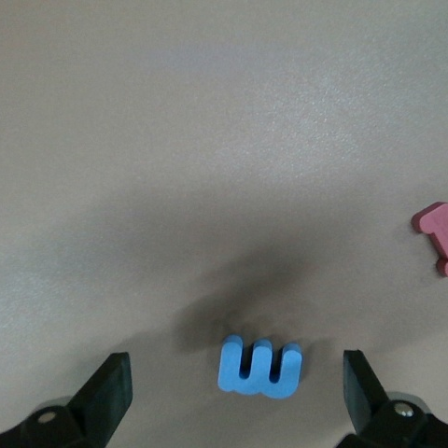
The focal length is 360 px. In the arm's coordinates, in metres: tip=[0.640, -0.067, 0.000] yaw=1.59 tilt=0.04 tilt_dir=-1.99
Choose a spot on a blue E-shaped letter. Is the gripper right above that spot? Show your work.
Blue E-shaped letter: pixel (261, 367)
Going straight down, the gripper lands at: (237, 356)
Error right in the image: about 0.011 m
Error up in the image: about -0.003 m
Image right, in the arm's axes = (cos(yaw), sin(yaw)) = (cos(1.59), sin(1.59)) = (-0.019, 1.000)
Image up, in the arm's axes = (-sin(yaw), cos(yaw)) = (-1.000, -0.019)
Move = error right * image right + error up * image up = 0.011 * (-0.019, 1.000) + (-0.003) * (-1.000, -0.019) = (0.003, 0.011) m
New position = tip + move = (0.640, -0.067) + (0.003, 0.011) = (0.643, -0.056) m
Length of the move = sqrt(0.003^2 + 0.011^2) = 0.011 m
Lined up (within 0.02 m)? 0.011 < 0.02, so yes
